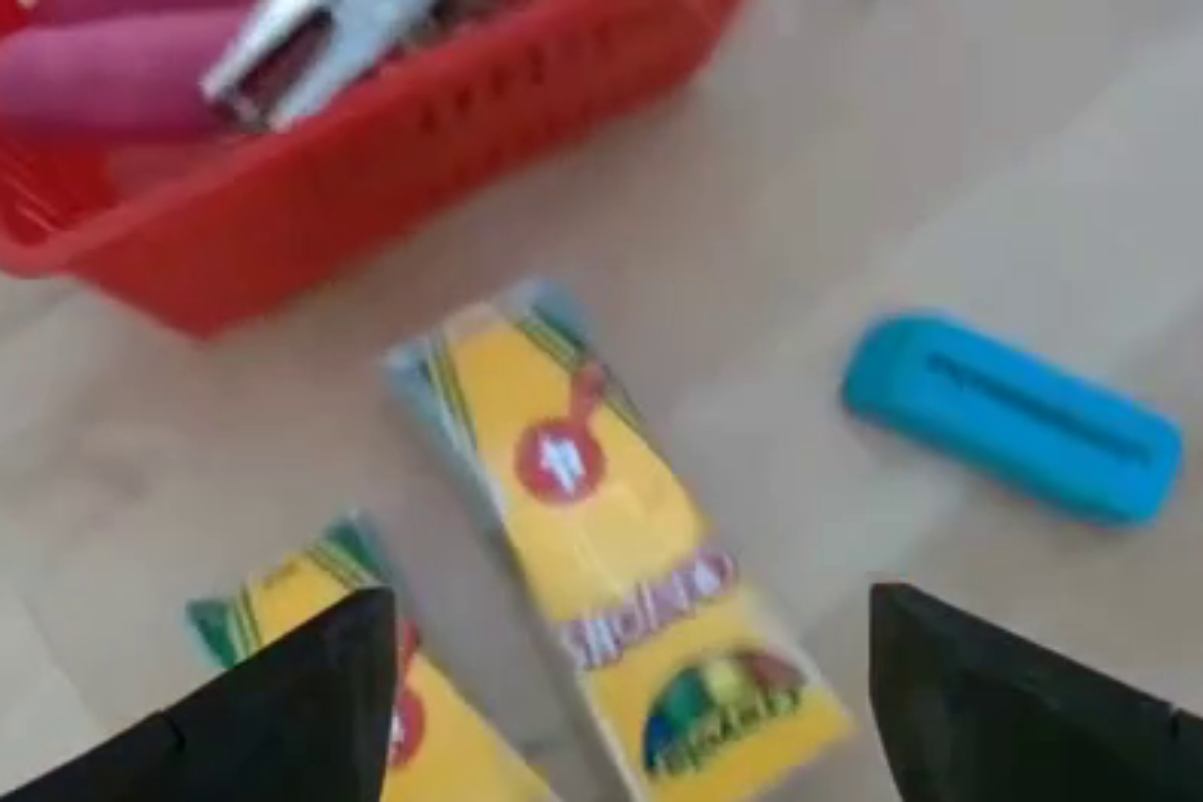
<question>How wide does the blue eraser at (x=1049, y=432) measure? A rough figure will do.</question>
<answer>1 inch</answer>
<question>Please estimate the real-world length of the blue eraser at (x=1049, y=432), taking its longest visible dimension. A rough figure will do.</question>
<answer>2 inches</answer>
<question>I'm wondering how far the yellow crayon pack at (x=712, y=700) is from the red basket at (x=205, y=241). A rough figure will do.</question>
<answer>4 inches</answer>
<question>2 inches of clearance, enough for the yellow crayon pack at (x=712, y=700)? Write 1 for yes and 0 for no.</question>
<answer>1</answer>
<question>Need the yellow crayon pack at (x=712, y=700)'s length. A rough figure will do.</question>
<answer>4 inches</answer>
